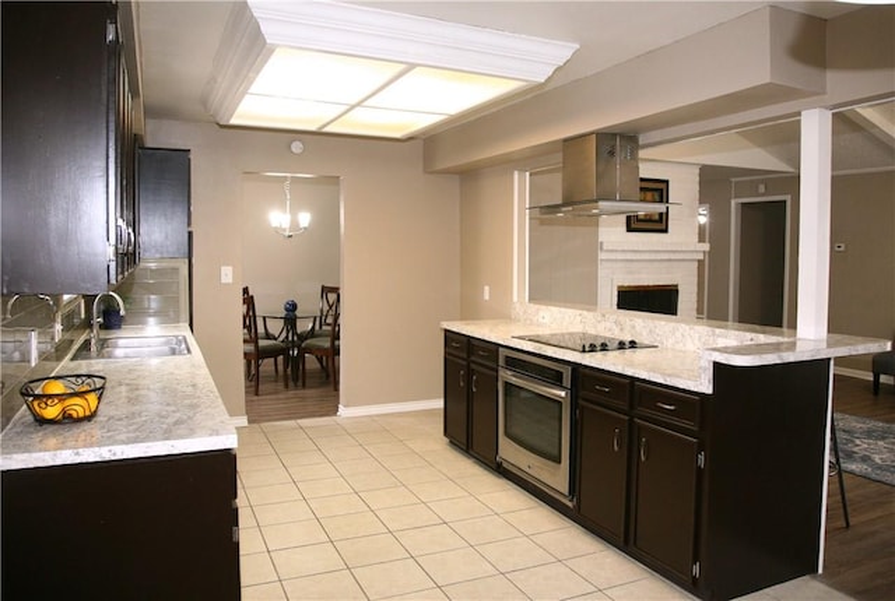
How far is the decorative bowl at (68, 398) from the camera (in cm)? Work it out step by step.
Endpoints: (19, 393), (106, 386)
Physical span ≈ 26.0 cm
Span in pixels = sqrt((106 - 19)^2 + (393 - 386)^2) = 87 px
Focal length ≈ 710 px
Depth = focal length * physical span / span in pixels = 710 * 26.0 / 87 = 212.2 cm
